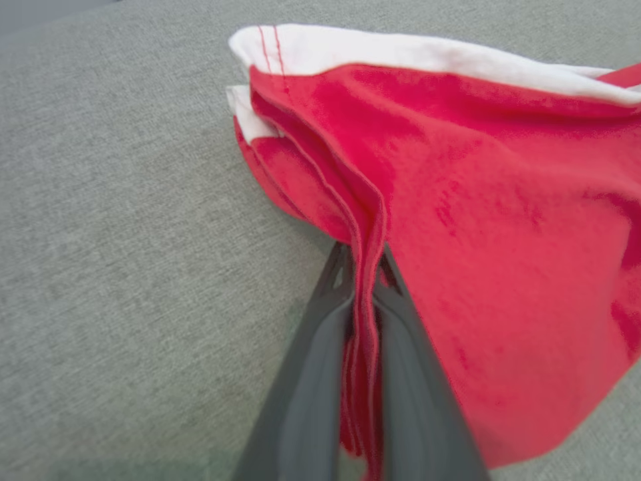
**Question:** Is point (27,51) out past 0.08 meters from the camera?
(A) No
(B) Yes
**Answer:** B

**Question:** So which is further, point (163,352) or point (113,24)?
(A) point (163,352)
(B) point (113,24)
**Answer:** B

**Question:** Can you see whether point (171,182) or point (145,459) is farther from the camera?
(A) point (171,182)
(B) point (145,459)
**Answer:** A

